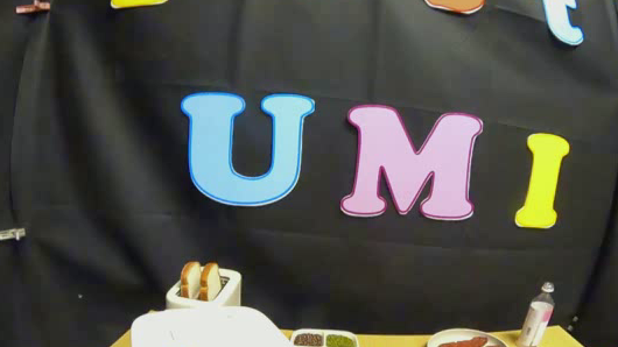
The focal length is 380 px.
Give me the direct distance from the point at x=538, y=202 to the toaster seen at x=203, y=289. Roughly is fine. Approx. 92 cm
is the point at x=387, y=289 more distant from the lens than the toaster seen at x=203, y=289 Yes
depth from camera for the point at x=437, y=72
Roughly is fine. Approx. 91 cm
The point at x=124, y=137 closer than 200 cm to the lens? Yes
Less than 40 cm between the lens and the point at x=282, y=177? No
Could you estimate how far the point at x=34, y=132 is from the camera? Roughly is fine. Approx. 85 cm
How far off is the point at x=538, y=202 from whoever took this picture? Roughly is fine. Approx. 93 cm
